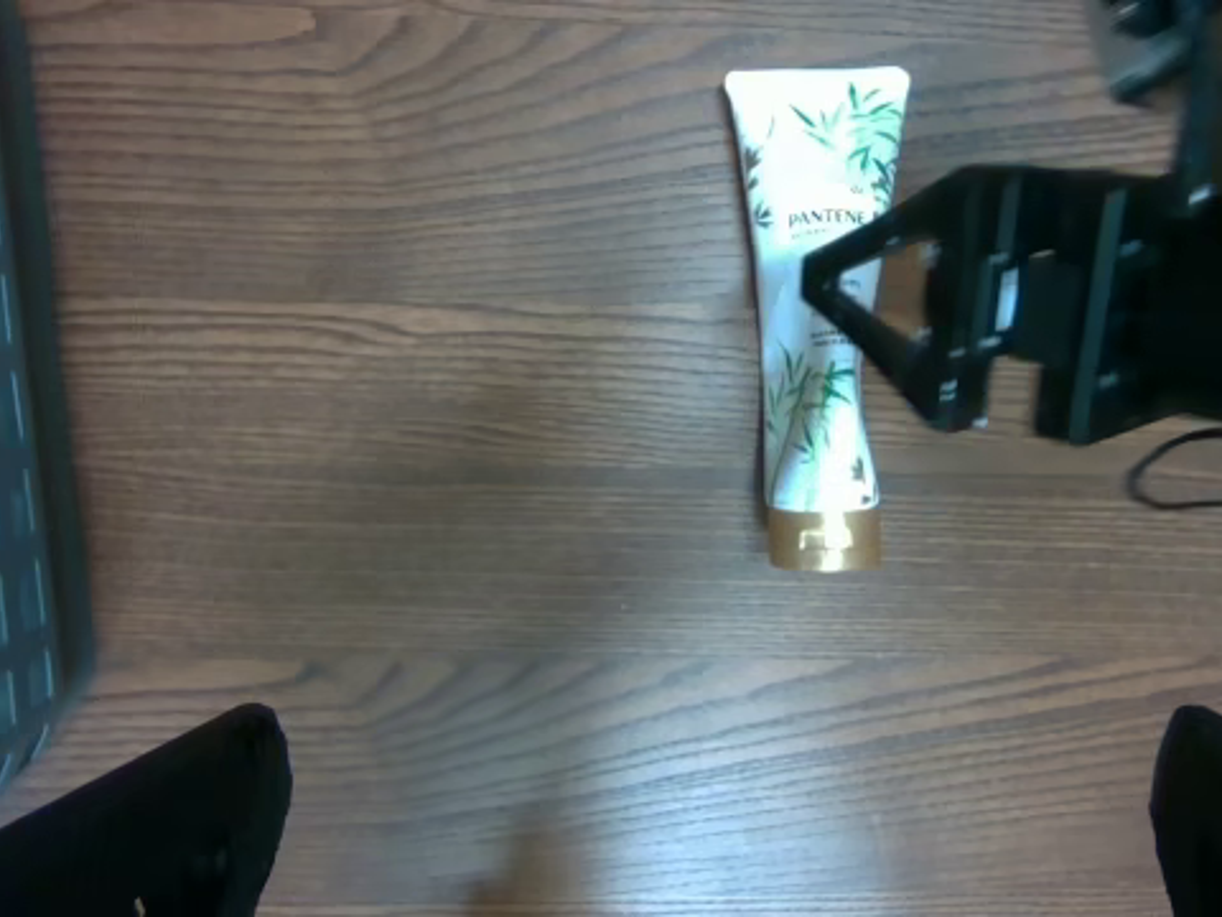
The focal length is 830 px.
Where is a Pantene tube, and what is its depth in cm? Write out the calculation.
Location: (818, 115)
Edge pixels: (816, 69), (832, 568)
Size in the image = sqrt((832 - 816)^2 + (568 - 69)^2) = 499 px
Physical size ≈ 21.0 cm
Depth = focal length * physical size / size in the image = 830 * 21.0 / 499 = 34.9 cm
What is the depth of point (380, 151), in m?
0.355
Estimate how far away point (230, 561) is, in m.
0.371
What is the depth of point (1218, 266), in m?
0.196
